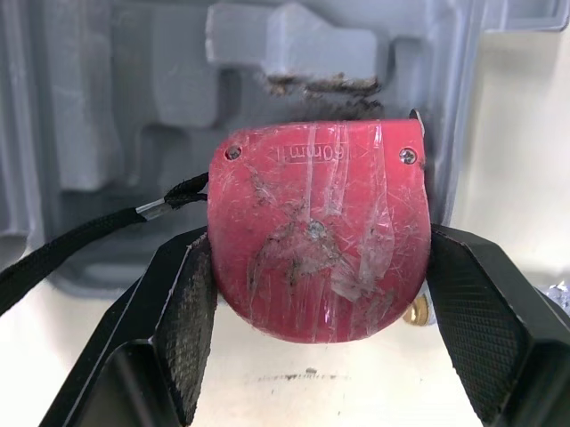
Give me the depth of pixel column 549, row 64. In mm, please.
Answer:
121 mm
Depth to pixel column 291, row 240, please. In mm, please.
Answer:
84 mm
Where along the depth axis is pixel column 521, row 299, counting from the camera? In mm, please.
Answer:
61 mm
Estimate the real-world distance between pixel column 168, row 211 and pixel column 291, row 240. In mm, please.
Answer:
45 mm
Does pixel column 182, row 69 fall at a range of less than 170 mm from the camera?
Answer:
Yes
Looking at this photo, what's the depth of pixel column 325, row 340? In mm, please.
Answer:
84 mm
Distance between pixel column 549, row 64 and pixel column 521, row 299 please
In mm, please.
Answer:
103 mm
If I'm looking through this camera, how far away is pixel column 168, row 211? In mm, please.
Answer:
108 mm
